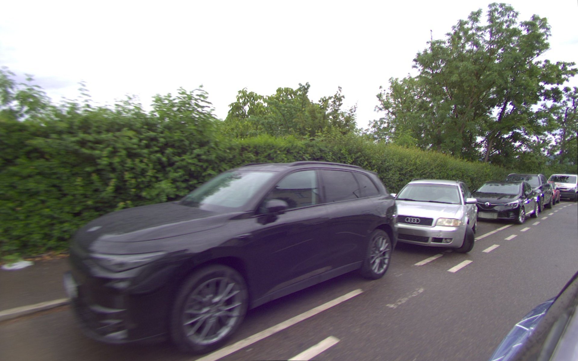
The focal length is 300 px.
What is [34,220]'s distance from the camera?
4903mm

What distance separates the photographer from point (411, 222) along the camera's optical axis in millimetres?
5940

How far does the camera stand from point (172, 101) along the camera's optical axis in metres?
6.79

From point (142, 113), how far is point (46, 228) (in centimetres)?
254

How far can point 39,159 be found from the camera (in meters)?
5.02

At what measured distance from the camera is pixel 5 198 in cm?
477

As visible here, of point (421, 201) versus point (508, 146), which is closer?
point (421, 201)

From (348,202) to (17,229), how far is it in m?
5.23

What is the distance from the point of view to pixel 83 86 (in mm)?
5496

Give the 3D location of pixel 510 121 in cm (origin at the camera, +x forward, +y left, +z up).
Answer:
(2229, -1678, 397)

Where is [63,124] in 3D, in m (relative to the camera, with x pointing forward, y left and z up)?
(4.71, 3.50, 0.80)

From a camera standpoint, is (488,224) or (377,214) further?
(488,224)

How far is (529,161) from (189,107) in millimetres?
32008

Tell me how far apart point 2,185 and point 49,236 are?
1026 millimetres

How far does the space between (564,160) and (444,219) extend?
3896cm

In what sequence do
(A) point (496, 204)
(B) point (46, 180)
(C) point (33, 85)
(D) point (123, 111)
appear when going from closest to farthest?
(B) point (46, 180), (D) point (123, 111), (C) point (33, 85), (A) point (496, 204)

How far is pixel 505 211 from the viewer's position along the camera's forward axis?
33.3ft

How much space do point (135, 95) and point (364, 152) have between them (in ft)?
24.0

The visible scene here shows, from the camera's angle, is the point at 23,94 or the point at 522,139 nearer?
the point at 23,94

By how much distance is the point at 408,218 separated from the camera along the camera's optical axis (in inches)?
239

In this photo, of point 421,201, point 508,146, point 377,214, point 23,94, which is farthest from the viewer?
point 508,146

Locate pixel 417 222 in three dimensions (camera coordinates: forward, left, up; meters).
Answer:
(5.92, -2.61, -0.86)

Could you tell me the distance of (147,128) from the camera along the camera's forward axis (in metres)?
5.98
